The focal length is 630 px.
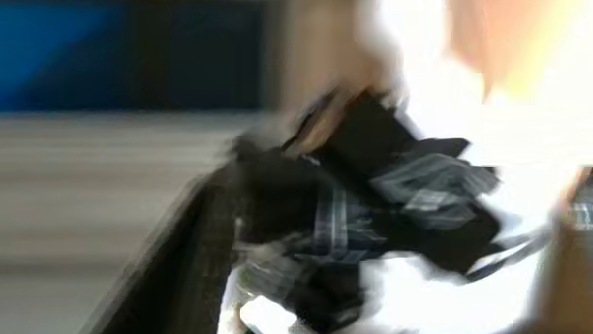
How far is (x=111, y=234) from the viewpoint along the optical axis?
285.2cm

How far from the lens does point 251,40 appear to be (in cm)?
264.9

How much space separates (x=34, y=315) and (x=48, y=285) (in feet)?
0.595

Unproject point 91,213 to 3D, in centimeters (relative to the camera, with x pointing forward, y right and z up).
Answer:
(279.6, -87.6, -20.6)

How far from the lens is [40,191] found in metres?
2.733

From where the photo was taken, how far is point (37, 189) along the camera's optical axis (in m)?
2.728

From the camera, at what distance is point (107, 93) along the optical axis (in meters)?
2.750

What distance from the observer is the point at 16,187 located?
2.712 m

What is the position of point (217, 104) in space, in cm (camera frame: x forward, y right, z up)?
(279.0, -33.9, 26.4)

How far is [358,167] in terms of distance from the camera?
1.058 feet

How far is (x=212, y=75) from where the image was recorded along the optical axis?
8.875ft

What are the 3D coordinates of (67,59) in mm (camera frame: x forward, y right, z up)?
(2644, -904, 421)

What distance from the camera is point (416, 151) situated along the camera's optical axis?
332 millimetres
